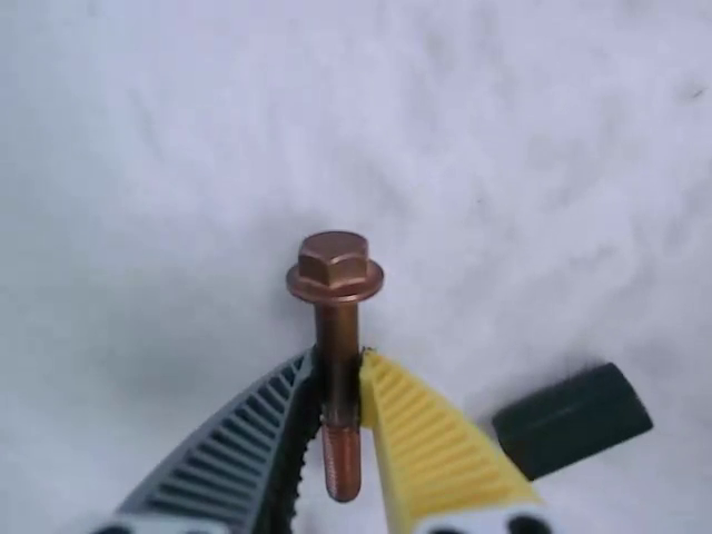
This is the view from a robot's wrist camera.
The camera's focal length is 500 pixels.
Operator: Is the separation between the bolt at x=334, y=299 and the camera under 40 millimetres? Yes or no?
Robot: No
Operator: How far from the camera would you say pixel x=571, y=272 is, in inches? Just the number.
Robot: 5
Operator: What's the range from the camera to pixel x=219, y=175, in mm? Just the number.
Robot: 116
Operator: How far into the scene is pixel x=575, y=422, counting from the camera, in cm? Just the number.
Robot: 12
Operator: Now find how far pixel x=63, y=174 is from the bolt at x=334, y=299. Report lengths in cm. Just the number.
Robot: 7
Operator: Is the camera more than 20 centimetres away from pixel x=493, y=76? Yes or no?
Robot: No
